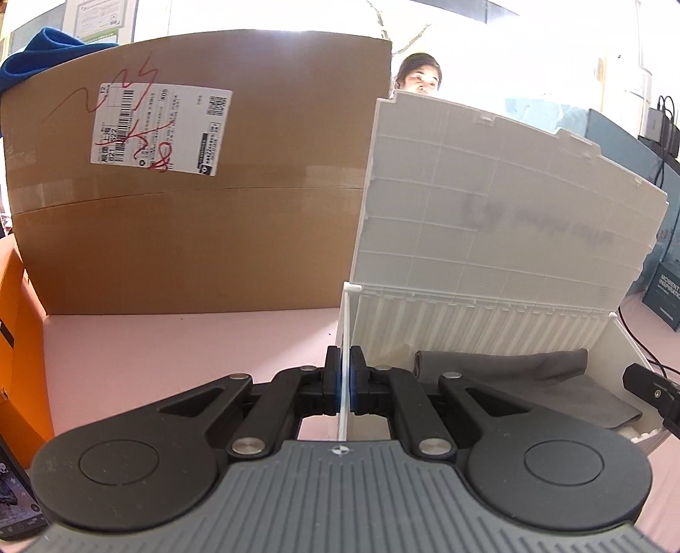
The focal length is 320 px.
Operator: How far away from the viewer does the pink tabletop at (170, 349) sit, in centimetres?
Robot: 27.6 centimetres
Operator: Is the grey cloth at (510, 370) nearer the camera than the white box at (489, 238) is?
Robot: no
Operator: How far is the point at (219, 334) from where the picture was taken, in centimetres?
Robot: 30.4 centimetres
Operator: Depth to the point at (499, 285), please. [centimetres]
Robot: 15.8 centimetres
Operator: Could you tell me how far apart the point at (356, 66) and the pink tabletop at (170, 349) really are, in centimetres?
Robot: 31.2 centimetres
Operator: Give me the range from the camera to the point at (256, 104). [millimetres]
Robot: 227 millimetres
